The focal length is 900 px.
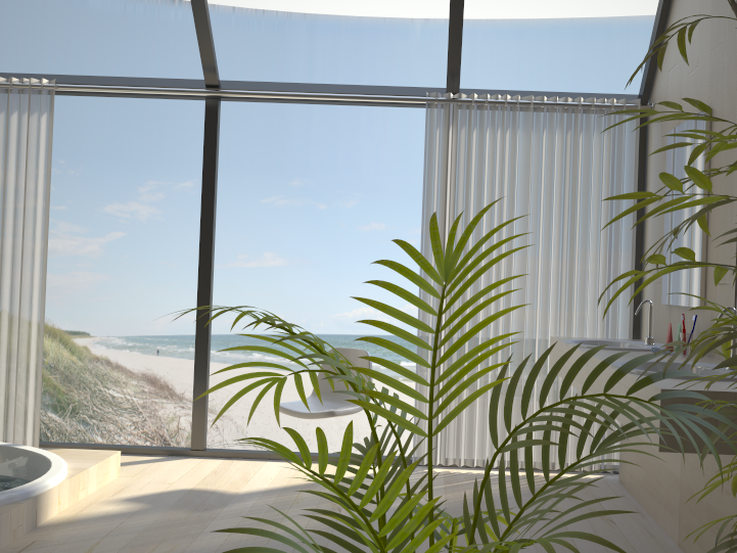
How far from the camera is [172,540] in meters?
3.60

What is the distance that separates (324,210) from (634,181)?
10797 mm

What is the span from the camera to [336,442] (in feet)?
50.8

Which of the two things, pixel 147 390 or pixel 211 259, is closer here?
pixel 211 259

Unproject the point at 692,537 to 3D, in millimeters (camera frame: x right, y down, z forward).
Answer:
(1261, 1015, 3467)

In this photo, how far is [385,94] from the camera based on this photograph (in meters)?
5.13

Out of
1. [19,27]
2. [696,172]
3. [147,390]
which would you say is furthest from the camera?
[147,390]

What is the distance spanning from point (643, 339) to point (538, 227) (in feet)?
2.75

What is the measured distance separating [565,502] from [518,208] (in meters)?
1.62

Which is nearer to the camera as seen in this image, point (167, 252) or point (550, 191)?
point (550, 191)

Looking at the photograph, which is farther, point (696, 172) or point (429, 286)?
point (696, 172)

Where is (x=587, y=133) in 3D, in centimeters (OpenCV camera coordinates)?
(122, -80, 497)

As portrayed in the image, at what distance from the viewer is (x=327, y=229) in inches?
610

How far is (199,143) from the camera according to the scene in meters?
15.2

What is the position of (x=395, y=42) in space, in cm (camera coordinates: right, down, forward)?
(46, -401, 1546)

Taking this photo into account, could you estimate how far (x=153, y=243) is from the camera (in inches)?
592

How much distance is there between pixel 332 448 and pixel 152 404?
10.0ft

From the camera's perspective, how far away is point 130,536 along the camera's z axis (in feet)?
12.0

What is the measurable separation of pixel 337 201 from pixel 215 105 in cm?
1026

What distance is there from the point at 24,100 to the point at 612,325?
3.53m

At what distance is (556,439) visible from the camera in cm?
497

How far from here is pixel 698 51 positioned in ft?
13.4

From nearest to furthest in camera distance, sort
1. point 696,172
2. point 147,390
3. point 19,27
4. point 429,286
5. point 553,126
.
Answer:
point 429,286 < point 696,172 < point 553,126 < point 19,27 < point 147,390
